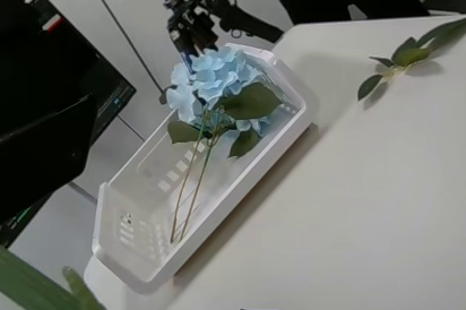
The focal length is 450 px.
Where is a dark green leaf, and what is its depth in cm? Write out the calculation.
Position in the image: (247, 141)
Edge pixels: (231, 156), (256, 131)
Span in pixels = √((256 - 231)² + (156 - 131)²) = 35 px
Physical span ≈ 5.7 cm
Depth = focal length × physical span / span in pixels = 450 × 5.7 / 35 = 73.3 cm
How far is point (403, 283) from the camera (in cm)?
34.7
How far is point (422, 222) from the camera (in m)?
0.374
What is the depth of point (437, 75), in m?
0.495
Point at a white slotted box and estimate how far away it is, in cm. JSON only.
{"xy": [134, 222], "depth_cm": 75.7}
